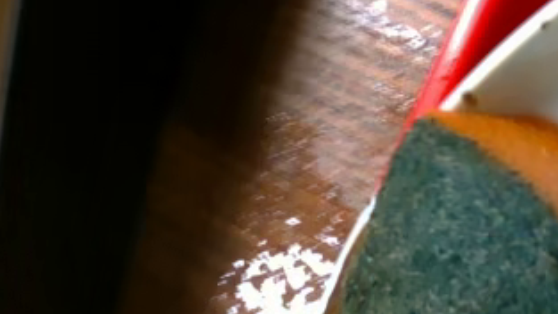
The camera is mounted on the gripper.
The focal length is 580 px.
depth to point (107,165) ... 0.117 m
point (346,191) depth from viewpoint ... 0.111 m
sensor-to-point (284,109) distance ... 0.116 m
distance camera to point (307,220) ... 0.116 m
